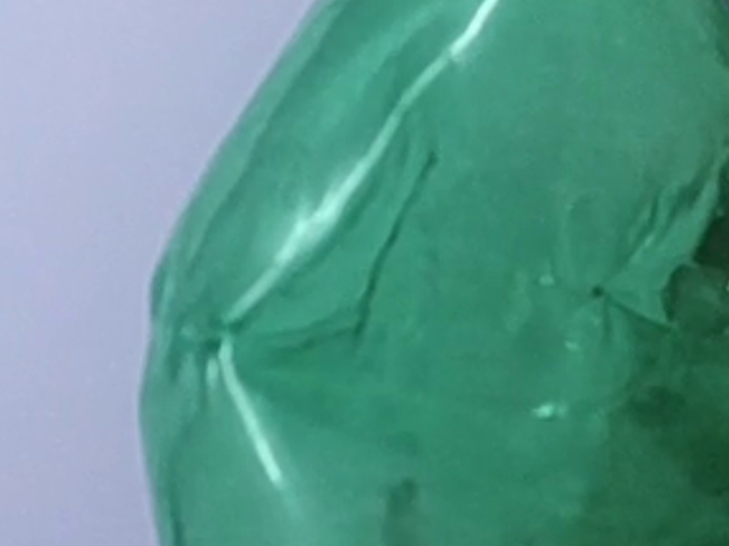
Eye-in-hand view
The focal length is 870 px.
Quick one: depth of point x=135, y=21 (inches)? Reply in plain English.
Seen from the camera, point x=135, y=21 lies at a depth of 23.0in.
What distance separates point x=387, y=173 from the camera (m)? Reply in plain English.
The z-distance from the camera to point x=387, y=173 is 0.051m.
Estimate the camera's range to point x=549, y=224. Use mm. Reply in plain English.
In this image, the depth of point x=549, y=224 is roughly 50mm.
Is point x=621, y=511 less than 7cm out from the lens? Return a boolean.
True
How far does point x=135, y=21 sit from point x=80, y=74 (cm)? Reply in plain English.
In the real scene, point x=80, y=74 and point x=135, y=21 are separated by 5.4cm, point to point.
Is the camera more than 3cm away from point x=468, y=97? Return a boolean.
True
